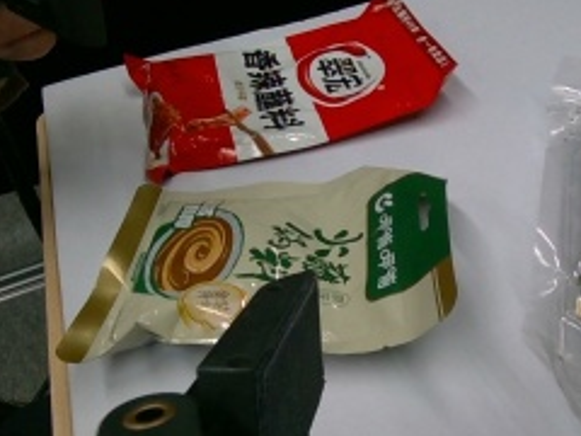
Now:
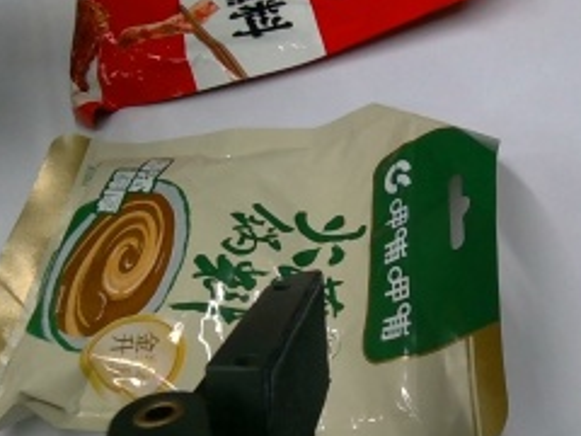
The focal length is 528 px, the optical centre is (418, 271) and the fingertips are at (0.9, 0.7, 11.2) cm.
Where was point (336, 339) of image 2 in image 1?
[347, 295]
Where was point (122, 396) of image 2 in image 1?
[204, 326]
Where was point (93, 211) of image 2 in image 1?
[171, 228]
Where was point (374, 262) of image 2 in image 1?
[370, 250]
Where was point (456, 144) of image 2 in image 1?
[421, 180]
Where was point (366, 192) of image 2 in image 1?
[362, 214]
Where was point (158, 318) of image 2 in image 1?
[227, 282]
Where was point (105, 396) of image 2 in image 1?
[192, 327]
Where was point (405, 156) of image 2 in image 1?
[388, 190]
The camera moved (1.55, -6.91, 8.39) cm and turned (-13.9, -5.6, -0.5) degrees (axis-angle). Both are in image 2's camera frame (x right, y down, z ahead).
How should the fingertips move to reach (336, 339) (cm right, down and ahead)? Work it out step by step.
In image 1: (347, 295)
Lens distortion: small
Corrected for the turn = (347, 295) rotated by (13.9, 5.6, 0.5) degrees = (399, 165)
Parallax in y = 165 − 339 = -174 px
Pixels from centre = 165 − 271 = -106 px
Depth = (focal length × move down − pixels from centre × move ahead) / parallax = (528 × (-6.91) − (-106) × 8.39) / (-174) = (-3648.48 − (-889.34)) / (-174) = -2759.14 / (-174) = 15.9 cm
Right of the camera = (x − centre x) × depth / focal length = (336 − 418) × 15.9 / 528 = -2.5 cm
Down from the camera = (y − centre y) × depth / focal length = (339 − 271) × 15.9 / 528 = 2.0 cm
From the fingertips = (right, down, depth) − fingertips = (-2.5, 2.0, 15.9) − (0.9, 0.7, 11.2) = (-3.4, 1.3, 4.7) cm
Would the fingertips close on that exact spot? no
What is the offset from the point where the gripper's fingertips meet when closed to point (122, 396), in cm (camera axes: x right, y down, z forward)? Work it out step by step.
In image 1: (204, 326)
Lens distortion: small
Corrected for the turn = (204, 326) rotated by (13.9, 5.6, 0.5) degrees = (261, 196)
Parallax in y = 196 − 396 = -200 px
Pixels from centre = 196 − 271 = -75 px
Depth = (focal length × move down − pixels from centre × move ahead) / parallax = (528 × (-6.91) − (-75) × 8.39) / (-200) = (-3648.48 − (-629.25)) / (-200) = -3019.23 / (-200) = 15.1 cm
Right of the camera = (x − centre x) × depth / focal length = (122 − 418) × 15.1 / 528 = -8.5 cm
Down from the camera = (y − centre y) × depth / focal length = (396 − 271) × 15.1 / 528 = 3.6 cm
From the fingertips = (right, down, depth) − fingertips = (-8.5, 3.6, 15.1) − (0.9, 0.7, 11.2) = (-9.4, 2.9, 3.9) cm
Would the fingertips close on that exact spot? no
